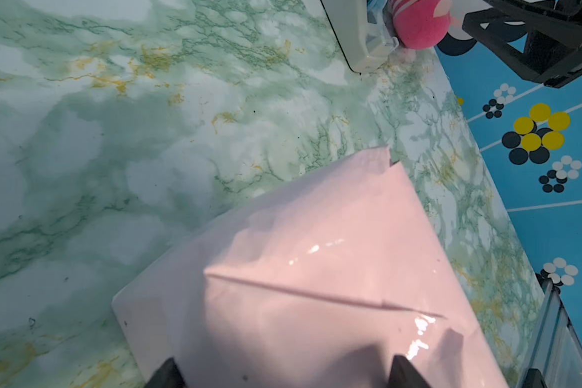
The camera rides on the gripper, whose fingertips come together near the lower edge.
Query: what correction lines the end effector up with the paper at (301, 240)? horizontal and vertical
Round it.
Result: 1cm right / 4cm up
